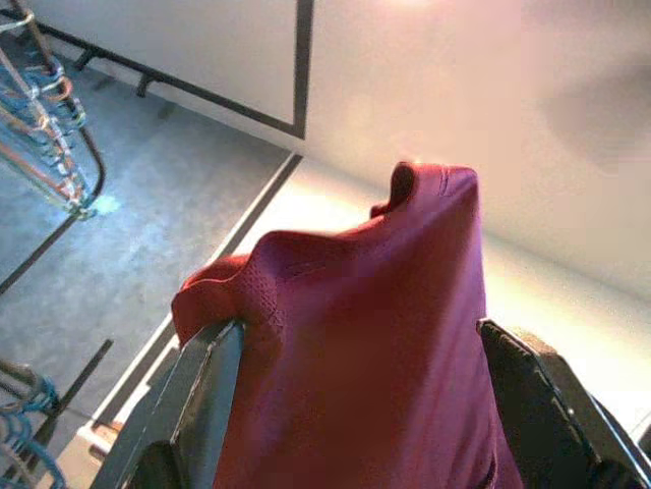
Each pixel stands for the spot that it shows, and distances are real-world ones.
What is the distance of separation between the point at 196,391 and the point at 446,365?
0.285 feet

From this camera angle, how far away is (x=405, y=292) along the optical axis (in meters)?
0.130

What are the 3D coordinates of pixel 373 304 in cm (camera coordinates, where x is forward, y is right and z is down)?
(12.6, 1.5, 1.9)

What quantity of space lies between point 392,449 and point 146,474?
0.081 meters

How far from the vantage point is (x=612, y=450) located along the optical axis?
0.065m

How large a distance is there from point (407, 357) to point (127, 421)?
0.082 meters

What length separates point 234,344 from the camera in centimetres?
9.3

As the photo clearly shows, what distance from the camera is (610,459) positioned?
6.4 cm

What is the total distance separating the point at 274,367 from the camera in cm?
10.6

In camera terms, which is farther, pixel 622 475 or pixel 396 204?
pixel 396 204

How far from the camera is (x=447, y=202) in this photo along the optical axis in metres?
0.146

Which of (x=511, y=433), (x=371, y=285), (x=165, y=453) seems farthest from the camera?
(x=371, y=285)

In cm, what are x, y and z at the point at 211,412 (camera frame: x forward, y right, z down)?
(7.8, -2.1, 3.2)

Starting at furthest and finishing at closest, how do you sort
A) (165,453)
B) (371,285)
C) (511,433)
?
(371,285), (511,433), (165,453)

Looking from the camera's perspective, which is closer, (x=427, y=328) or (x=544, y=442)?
(x=544, y=442)

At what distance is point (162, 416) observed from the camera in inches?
2.72

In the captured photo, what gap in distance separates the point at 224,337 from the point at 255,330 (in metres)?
0.011

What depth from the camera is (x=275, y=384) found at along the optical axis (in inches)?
4.31

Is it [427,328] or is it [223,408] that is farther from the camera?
[427,328]

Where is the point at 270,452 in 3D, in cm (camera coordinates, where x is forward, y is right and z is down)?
(10.9, -1.4, 5.6)

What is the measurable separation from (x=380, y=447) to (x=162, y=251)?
4.490 ft

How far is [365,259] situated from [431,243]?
0.095 ft

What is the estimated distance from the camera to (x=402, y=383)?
12.7 centimetres
